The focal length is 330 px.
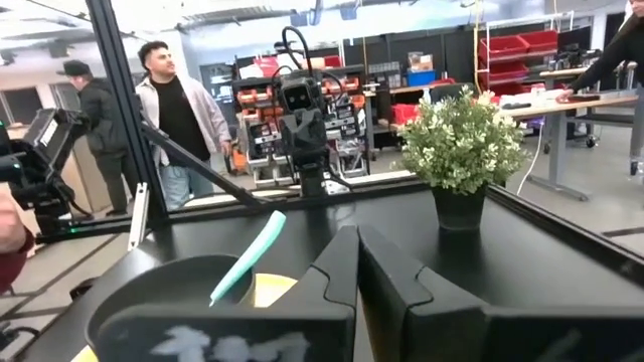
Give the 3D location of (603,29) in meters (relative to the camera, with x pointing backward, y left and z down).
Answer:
(-3.633, -3.131, -1.722)

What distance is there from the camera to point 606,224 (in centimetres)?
209.1

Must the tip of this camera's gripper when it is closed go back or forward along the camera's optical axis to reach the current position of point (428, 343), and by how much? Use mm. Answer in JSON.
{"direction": "back", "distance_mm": 58}

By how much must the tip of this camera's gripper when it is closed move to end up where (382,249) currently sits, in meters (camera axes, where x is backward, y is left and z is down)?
(0.026, -0.005, -0.001)

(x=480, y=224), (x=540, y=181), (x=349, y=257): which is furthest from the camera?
(x=540, y=181)

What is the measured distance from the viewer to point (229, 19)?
174.87 inches

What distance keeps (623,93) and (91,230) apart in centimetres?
326.0

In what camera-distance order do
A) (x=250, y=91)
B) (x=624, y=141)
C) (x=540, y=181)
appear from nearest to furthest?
(x=250, y=91), (x=540, y=181), (x=624, y=141)

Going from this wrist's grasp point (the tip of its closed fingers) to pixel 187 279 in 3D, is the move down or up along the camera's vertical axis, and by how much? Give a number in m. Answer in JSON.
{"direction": "down", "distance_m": 0.090}

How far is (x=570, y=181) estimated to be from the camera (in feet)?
9.297

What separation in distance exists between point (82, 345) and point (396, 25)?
14.142ft

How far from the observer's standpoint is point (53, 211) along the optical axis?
28.64 inches

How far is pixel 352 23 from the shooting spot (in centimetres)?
399.8

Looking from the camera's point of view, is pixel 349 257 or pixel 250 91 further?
pixel 250 91

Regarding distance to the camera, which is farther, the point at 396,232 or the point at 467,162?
the point at 396,232

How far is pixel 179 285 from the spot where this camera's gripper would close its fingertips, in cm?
31.8

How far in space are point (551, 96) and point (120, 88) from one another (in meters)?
2.814

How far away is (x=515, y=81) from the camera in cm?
347.9

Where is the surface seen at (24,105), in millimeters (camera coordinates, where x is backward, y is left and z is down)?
(-3933, 3631, -950)

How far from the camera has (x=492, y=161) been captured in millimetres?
424

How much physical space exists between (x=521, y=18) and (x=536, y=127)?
4.244 ft

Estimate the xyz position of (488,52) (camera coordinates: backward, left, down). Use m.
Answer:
(-3.530, -1.793, -1.420)

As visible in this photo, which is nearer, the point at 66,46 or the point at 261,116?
the point at 261,116

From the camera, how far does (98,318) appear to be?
290mm

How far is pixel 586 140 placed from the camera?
3659 millimetres

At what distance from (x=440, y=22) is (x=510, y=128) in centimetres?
408.9

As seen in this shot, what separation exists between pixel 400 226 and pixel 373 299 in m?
0.500
